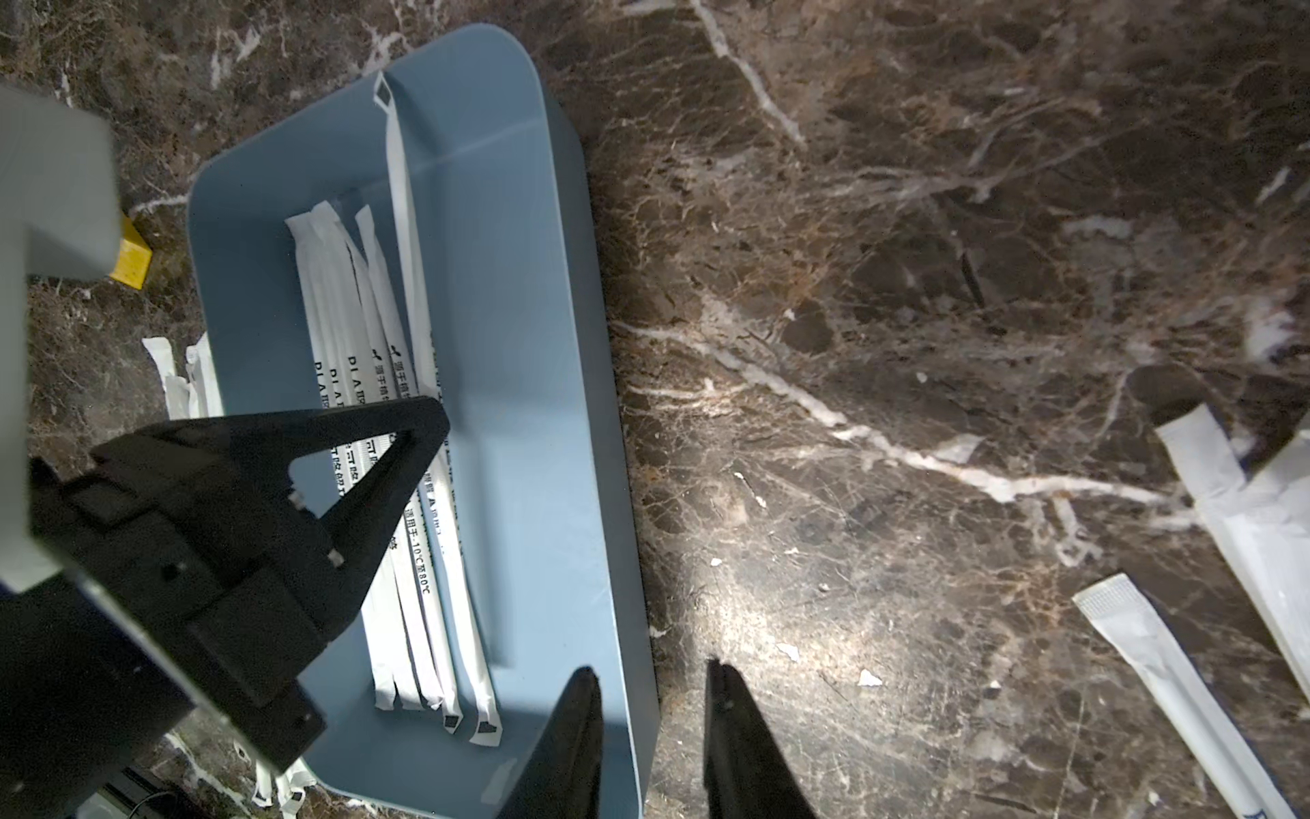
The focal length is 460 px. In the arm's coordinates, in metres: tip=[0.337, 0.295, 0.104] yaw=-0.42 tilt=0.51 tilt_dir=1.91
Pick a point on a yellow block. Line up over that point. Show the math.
Yellow block: at (134, 254)
Where the gripper would land: (733, 539)
Offset right in the picture ≈ -0.367 m
Offset up in the picture ≈ 0.123 m
Picture right, in the arm's axes = (cos(yaw), sin(yaw)) = (cos(-0.42), sin(-0.42)) = (0.913, -0.408)
Picture up, in the arm's axes = (-sin(yaw), cos(yaw)) = (0.408, 0.913)
Move = offset right × picture right + offset up × picture up = -0.367 × (0.913, -0.408) + 0.123 × (0.408, 0.913) = (-0.285, 0.262) m
Goal = tip + move = (0.337, 0.295) + (-0.285, 0.262) = (0.052, 0.557) m
Length of the move = √((-0.285)² + 0.262²) = 0.387 m
Already lined up (within 0.02 m)? 0.387 ≥ 0.02, so no
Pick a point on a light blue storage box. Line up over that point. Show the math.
Light blue storage box: at (493, 149)
Where the gripper would land: (733, 539)
Offset right in the picture ≈ -0.102 m
Offset up in the picture ≈ 0.144 m
Picture right, in the arm's axes = (cos(yaw), sin(yaw)) = (cos(-0.42), sin(-0.42)) = (0.913, -0.408)
Picture up, in the arm's axes = (-sin(yaw), cos(yaw)) = (0.408, 0.913)
Move = offset right × picture right + offset up × picture up = -0.102 × (0.913, -0.408) + 0.144 × (0.408, 0.913) = (-0.034, 0.173) m
Goal = tip + move = (0.337, 0.295) + (-0.034, 0.173) = (0.303, 0.468) m
Length of the move = √((-0.034)² + 0.173²) = 0.176 m
Already lined up (within 0.02 m)? 0.176 ≥ 0.02, so no
